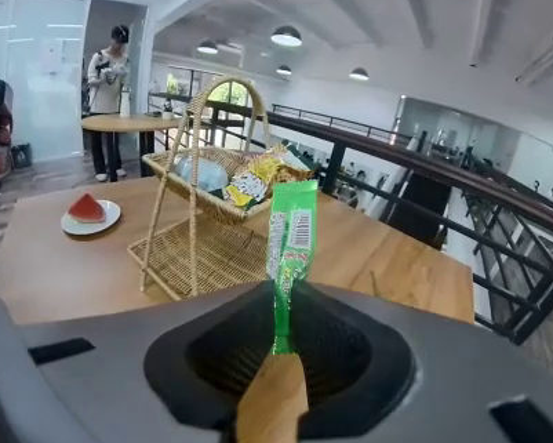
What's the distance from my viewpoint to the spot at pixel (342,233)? About 61.4 cm.
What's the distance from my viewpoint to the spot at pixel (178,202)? About 59.9 cm.
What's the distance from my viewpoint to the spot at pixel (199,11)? About 371.4 cm.
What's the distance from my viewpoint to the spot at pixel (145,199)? About 57.0 cm.
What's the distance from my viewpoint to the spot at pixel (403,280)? About 46.9 cm.
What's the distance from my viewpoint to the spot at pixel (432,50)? About 357.2 cm.
